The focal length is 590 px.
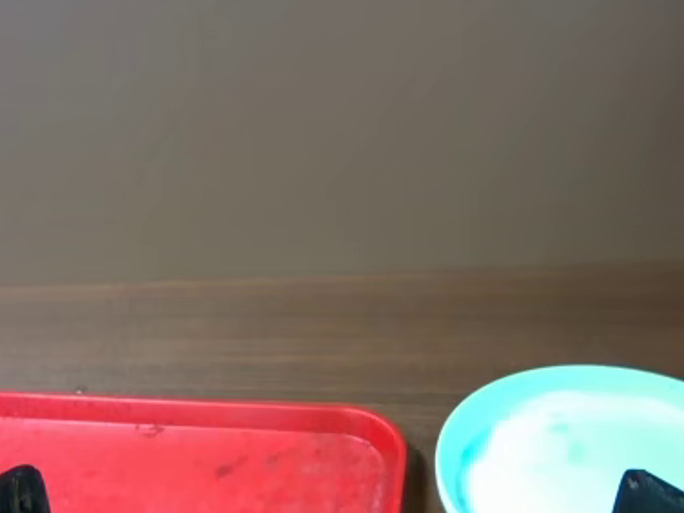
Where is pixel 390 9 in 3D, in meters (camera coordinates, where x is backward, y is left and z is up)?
(-0.530, -0.043, 0.218)

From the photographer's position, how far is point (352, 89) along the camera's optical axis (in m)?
0.563

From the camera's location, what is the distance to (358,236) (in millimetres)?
624

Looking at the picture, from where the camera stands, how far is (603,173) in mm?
561

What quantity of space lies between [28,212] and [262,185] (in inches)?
11.23

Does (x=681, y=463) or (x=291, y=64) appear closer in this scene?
(x=681, y=463)

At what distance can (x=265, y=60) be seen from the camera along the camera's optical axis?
56.4 cm

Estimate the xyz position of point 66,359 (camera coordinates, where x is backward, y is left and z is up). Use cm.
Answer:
(-53.2, 25.4, -9.5)

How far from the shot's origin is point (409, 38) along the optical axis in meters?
0.537

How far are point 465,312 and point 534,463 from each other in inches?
8.14

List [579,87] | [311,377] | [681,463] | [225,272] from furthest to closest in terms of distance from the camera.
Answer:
[225,272], [579,87], [311,377], [681,463]

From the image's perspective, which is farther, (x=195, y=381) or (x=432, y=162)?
(x=432, y=162)

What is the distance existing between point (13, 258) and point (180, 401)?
40.6 cm

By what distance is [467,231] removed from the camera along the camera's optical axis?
0.604 metres

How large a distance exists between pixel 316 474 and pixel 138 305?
0.345m

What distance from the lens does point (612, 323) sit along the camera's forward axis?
49.6 cm

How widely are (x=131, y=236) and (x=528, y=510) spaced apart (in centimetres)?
51.4

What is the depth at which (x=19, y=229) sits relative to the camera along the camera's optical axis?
2.238ft

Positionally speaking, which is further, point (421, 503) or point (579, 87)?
point (579, 87)

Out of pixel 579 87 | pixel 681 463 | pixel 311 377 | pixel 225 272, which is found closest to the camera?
pixel 681 463

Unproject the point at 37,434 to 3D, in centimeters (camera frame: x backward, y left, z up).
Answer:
(-42.4, 22.6, -13.2)

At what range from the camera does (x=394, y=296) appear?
58.3 cm

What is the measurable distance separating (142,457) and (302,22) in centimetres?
39.5
